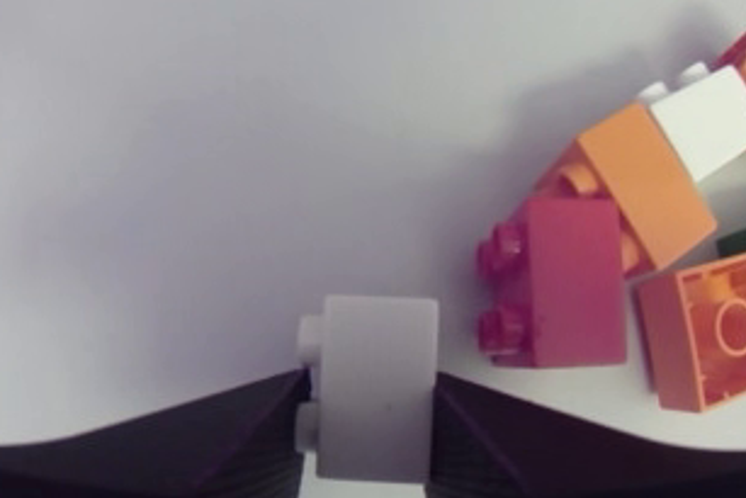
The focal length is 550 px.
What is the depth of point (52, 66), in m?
0.141
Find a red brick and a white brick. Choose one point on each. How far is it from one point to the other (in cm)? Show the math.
Red brick: at (550, 278), depth ~ 9.6 cm
White brick: at (373, 387), depth ~ 8.7 cm
Gap across the image ~ 3.6 cm
Depth gap = 9.6 - 8.7 = 0.9 cm
Distance = sqrt(gap across the image**2 + depth gap**2) = sqrt(3.6**2 + 0.9**2) = 3.7 cm
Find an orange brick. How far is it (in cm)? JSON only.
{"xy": [647, 180], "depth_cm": 10.0}
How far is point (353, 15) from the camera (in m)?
0.144
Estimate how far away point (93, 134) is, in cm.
13.6
